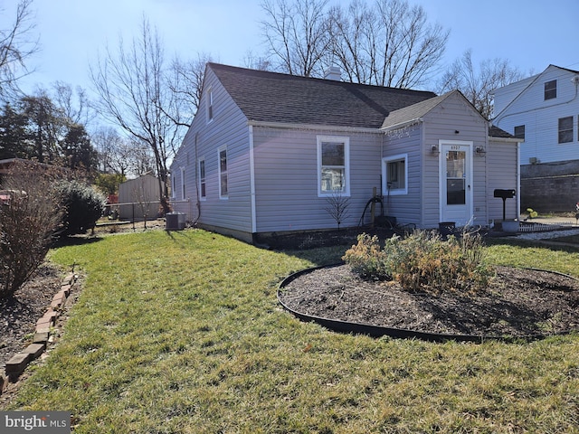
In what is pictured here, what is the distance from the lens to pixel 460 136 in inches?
360

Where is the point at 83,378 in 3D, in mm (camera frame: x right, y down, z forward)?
(-1510, 1185, 2525)

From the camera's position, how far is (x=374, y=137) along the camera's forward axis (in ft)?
33.0

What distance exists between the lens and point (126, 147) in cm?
3356

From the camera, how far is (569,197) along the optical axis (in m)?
14.6

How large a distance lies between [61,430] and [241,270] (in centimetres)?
370

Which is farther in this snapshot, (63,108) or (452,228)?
(63,108)

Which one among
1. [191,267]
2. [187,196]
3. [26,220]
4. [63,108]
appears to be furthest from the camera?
[63,108]

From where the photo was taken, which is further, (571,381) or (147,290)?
(147,290)

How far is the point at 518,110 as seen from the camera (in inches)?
791

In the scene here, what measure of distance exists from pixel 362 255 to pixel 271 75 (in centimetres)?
907

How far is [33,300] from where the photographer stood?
14.1 ft

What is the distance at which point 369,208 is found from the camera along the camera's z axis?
1012cm

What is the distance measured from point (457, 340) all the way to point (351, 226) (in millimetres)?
7027

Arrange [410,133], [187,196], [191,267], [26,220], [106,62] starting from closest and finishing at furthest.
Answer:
[26,220], [191,267], [410,133], [187,196], [106,62]

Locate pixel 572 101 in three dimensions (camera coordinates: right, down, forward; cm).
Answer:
(1431, -584, 1742)

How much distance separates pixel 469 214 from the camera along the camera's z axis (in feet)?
30.7

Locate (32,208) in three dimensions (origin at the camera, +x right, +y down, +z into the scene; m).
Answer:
(-3.49, -0.12, 4.67)

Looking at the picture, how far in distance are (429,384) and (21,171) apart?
8.77 meters

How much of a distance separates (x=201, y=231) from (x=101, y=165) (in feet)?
93.1

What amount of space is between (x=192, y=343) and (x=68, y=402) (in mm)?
988

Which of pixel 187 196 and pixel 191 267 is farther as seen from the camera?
pixel 187 196

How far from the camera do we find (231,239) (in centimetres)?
980
